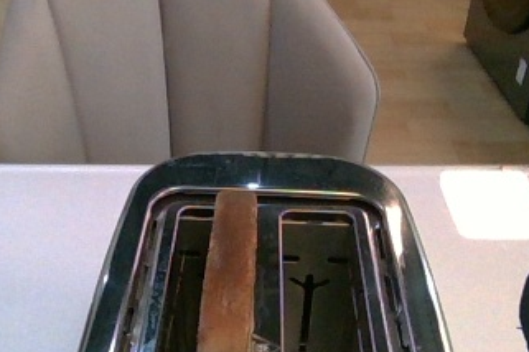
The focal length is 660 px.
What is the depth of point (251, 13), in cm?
85.5
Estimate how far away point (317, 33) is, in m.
0.830
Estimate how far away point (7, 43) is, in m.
0.797
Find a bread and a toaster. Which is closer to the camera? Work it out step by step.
Bread: at (221, 329), depth ≈ 23.9 cm
Toaster: at (262, 346), depth ≈ 26.8 cm
Comparison: 23.9 < 26.8
Answer: bread
